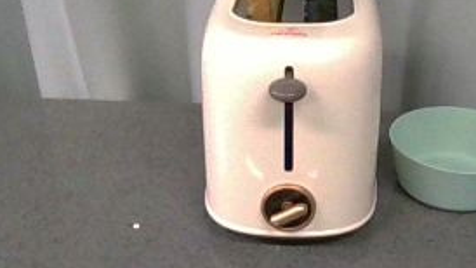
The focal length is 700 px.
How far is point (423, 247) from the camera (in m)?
0.537
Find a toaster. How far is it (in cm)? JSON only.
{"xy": [289, 86], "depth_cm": 44.2}
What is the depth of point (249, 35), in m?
0.457
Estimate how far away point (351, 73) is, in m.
0.458
